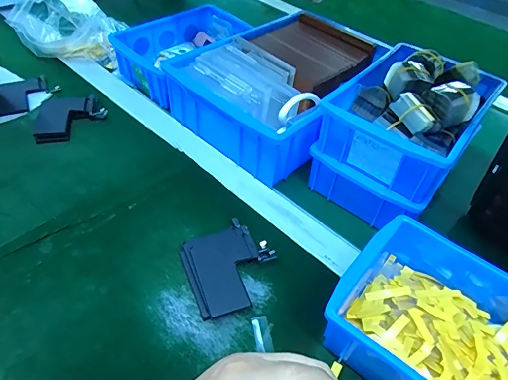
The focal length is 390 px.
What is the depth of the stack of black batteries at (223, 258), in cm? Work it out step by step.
Endpoints: (188, 282), (275, 251)
Actual size ≈ 8.9 cm
Size in pixels = √((275 − 188)² + (282 − 251)²) = 92 px
Depth = focal length × actual size ÷ size in pixels = 390 × 8.9 ÷ 92 = 37.7 cm
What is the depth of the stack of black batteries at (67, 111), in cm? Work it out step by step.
Endpoints: (35, 122), (107, 115)
Actual size ≈ 9.5 cm
Size in pixels = √((107 − 35)² + (122 − 115)²) = 72 px
Depth = focal length × actual size ÷ size in pixels = 390 × 9.5 ÷ 72 = 51.5 cm
